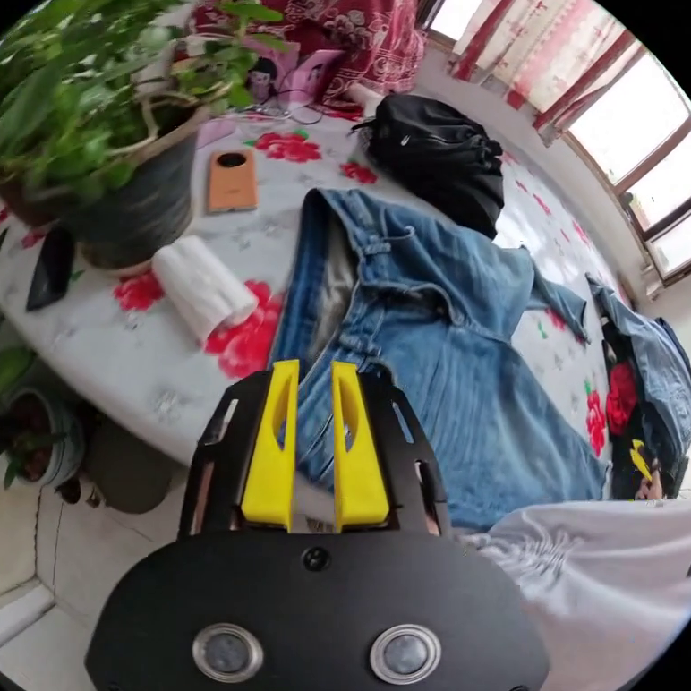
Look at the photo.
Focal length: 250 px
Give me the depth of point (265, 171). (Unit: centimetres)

39.6cm.

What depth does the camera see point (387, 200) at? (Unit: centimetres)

46.3cm.

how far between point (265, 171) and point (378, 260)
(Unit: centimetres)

28.4cm.

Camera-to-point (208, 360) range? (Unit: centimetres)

26.0cm.

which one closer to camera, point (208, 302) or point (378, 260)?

Point (208, 302).

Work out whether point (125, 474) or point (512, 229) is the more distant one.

Point (512, 229).

